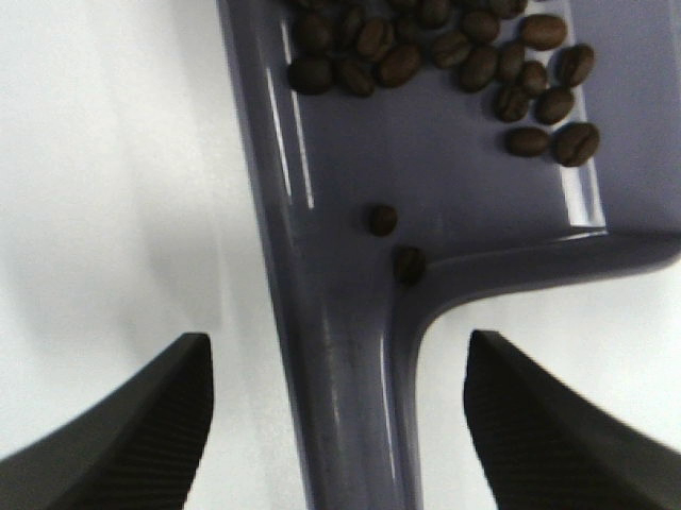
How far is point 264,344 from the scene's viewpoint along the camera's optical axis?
0.139 metres

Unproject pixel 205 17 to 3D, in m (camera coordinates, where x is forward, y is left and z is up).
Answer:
(0.115, 0.029, 0.047)

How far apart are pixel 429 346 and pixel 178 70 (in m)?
0.093

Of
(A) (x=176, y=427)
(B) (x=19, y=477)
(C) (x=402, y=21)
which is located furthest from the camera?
(C) (x=402, y=21)

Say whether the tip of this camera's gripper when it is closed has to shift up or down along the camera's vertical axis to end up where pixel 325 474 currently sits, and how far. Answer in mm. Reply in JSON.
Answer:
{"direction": "down", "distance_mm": 37}

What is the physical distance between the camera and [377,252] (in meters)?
0.135

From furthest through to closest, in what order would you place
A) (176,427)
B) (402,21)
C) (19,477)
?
(402,21), (176,427), (19,477)

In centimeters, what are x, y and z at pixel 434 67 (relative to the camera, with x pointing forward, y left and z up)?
(12.6, -2.3, 3.9)

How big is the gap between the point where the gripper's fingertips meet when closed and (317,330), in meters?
0.019

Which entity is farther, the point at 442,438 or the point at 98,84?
the point at 442,438

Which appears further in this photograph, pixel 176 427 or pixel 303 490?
pixel 303 490

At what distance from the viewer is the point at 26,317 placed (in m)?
0.131

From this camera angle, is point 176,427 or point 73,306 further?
point 73,306

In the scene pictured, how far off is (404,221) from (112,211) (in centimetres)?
7.1

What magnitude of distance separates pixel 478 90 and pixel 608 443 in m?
0.082

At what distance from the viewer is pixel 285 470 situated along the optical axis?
0.150m

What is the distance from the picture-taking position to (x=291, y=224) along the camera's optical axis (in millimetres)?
131

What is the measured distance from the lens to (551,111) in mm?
128

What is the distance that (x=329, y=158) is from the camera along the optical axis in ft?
0.420

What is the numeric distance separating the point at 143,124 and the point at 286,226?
0.133 ft

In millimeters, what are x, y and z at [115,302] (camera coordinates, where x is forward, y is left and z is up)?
(132, 56, -18)

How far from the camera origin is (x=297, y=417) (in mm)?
145

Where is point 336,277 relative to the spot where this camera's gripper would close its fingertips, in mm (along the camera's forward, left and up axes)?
(15, 0, 20)

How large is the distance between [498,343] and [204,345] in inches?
2.41

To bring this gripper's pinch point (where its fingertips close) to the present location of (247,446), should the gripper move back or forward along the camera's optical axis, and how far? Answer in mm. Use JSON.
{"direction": "forward", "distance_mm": 26}

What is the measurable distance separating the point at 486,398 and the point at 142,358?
0.282ft

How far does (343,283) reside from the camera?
0.136 meters
